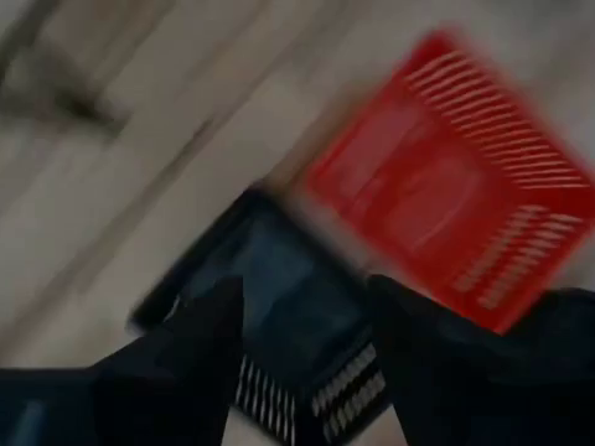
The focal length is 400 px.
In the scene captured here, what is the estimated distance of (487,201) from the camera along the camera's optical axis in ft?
0.959

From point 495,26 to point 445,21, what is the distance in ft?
0.114

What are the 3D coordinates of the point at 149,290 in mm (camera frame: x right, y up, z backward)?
(-104, -47, -274)

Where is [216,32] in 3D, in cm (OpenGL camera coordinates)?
(-5.1, 11.9, -24.9)

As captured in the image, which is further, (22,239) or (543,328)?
(543,328)

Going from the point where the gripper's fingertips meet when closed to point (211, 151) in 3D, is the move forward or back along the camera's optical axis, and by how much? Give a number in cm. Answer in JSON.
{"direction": "forward", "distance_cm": 15.2}

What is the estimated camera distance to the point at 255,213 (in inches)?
10.77

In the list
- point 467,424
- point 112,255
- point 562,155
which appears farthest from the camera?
point 112,255

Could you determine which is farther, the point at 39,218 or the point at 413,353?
the point at 39,218

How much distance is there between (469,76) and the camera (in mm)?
242

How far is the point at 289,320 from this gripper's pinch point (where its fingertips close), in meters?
0.190

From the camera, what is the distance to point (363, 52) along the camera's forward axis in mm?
264

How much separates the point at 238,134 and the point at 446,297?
0.186 m

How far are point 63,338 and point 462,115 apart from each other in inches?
12.33

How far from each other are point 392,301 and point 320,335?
21.8 centimetres

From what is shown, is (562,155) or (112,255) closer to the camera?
(562,155)

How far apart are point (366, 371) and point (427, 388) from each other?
0.230 meters

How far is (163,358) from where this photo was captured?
6.1 centimetres

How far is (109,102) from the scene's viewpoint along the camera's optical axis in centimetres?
24.7

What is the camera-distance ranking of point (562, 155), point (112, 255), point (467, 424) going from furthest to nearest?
point (112, 255) > point (562, 155) > point (467, 424)

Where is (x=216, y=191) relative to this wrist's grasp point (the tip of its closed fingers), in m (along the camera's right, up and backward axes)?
(-0.059, 0.041, -0.158)

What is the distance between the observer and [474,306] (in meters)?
0.273

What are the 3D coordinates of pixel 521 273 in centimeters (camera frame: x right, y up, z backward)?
(14.4, -3.2, -26.5)

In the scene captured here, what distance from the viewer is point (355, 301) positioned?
0.975ft

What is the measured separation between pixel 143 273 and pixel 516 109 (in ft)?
0.846

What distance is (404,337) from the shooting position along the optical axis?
8.5cm

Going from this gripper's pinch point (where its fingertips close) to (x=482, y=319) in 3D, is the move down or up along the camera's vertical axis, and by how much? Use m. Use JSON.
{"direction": "down", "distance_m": 0.042}
